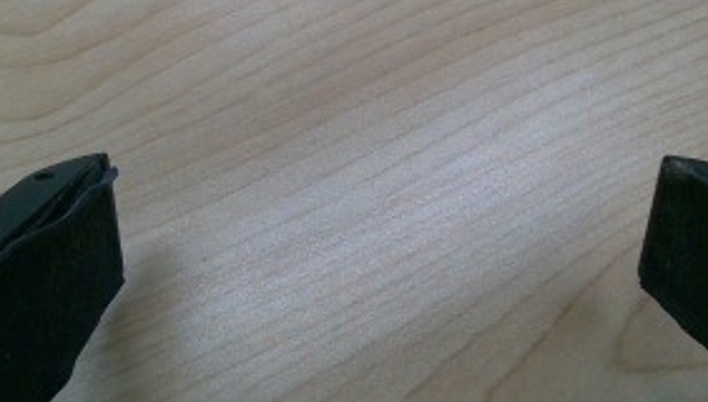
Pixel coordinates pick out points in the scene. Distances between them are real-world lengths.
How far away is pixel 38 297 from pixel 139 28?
0.084 m

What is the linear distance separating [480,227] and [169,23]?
0.291 ft

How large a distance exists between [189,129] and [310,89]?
0.095 ft

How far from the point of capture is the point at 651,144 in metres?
0.124

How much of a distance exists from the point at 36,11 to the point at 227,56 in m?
0.052

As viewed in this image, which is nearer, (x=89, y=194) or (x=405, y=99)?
(x=89, y=194)

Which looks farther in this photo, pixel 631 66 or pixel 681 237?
pixel 631 66

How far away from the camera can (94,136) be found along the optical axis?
117 mm

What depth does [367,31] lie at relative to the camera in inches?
5.25

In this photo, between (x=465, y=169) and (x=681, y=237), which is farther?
(x=465, y=169)

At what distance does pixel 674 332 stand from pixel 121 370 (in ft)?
0.335

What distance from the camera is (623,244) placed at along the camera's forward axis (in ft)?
0.372

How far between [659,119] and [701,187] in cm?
5.4

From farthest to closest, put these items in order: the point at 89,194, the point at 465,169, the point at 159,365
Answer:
1. the point at 465,169
2. the point at 159,365
3. the point at 89,194

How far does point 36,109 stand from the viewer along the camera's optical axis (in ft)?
0.389

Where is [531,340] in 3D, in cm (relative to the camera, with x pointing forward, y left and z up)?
(10.4, -3.2, -2.6)

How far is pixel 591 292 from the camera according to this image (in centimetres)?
10.9

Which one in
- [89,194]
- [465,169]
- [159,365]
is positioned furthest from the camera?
[465,169]

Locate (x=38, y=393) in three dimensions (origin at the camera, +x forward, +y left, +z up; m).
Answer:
(0.068, 0.040, -0.024)

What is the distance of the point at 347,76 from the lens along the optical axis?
0.417 feet

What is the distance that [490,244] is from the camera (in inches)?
4.39

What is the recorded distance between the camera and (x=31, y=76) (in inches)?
4.81

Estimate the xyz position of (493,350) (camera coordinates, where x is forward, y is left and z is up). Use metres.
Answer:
(0.103, -0.025, -0.027)
